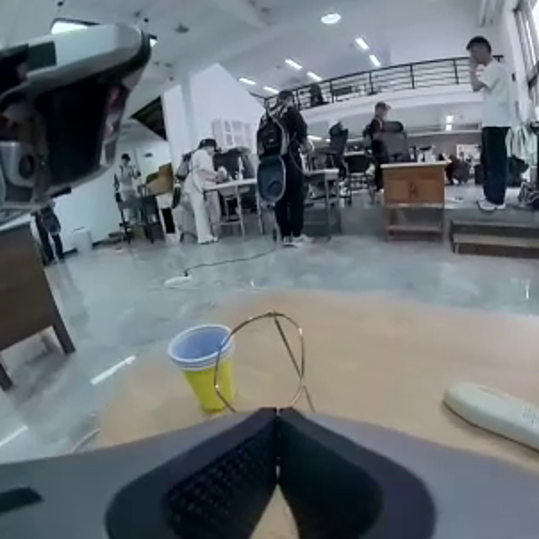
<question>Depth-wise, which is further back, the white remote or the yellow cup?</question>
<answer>yellow cup</answer>
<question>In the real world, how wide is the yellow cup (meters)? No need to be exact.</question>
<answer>0.05</answer>
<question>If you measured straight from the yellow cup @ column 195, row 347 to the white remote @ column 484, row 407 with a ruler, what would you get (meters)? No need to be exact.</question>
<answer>0.32</answer>
